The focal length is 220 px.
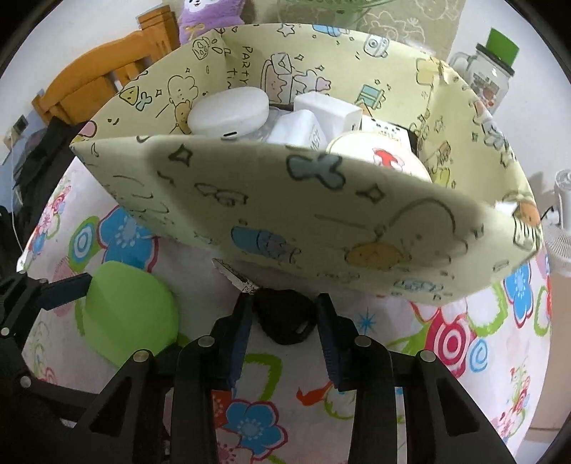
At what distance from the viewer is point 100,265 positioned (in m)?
0.13

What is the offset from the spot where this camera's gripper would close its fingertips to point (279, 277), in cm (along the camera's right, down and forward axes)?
(-0.4, -1.7, -0.5)

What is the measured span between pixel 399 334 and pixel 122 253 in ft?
0.64

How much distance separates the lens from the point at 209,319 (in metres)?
0.12

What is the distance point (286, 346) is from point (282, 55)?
208mm

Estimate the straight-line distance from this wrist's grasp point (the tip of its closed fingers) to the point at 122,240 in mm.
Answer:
129

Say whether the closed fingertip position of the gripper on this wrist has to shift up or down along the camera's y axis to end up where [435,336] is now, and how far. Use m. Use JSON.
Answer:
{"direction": "down", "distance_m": 0.024}

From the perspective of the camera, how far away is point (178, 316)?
0.380 ft

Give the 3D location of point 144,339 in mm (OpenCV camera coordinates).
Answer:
(-84, 58, 105)

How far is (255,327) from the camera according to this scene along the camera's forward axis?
0.12 meters

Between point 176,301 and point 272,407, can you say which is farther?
point 176,301

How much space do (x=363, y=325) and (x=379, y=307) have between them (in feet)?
0.05

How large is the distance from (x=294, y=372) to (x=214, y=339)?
55mm

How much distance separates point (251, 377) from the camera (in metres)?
0.10

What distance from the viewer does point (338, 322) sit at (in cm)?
8.9

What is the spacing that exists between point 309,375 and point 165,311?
91 mm

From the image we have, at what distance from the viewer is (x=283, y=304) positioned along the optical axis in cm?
11.4

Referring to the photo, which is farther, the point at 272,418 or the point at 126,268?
the point at 126,268

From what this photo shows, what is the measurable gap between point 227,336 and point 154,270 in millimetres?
80

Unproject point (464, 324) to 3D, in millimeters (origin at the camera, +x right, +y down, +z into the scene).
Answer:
(132, 58, 112)

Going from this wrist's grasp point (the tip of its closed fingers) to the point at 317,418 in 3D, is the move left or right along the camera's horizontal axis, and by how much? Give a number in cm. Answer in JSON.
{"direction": "right", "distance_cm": 1.8}

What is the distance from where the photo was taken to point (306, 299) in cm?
11.6

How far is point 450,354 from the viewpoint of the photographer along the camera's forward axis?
0.10 m

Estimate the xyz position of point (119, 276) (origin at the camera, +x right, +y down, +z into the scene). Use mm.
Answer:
(-113, 22, 119)

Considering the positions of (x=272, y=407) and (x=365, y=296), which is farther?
(x=365, y=296)
